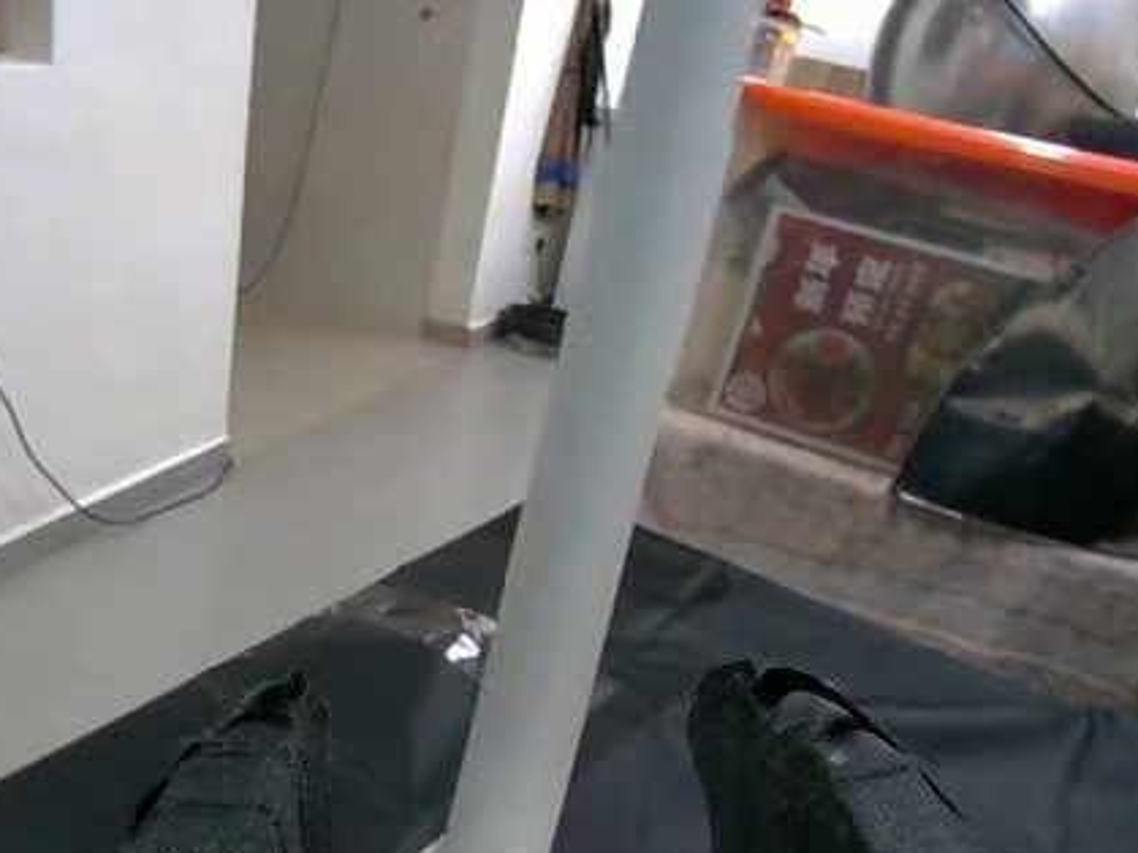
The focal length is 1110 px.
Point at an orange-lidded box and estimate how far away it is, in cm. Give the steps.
Location: (908, 283)
Edges: (903, 453), (972, 129)
Span in pixels = √((972 − 903)² + (453 − 129)²) = 331 px
Real span ≈ 25.8 cm
Distance from the camera = focal length × real span / span in pixels = 1110 × 25.8 / 331 = 86.5 cm
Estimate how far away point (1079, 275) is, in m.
0.839
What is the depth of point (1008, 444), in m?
0.891
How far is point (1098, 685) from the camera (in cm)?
90.2
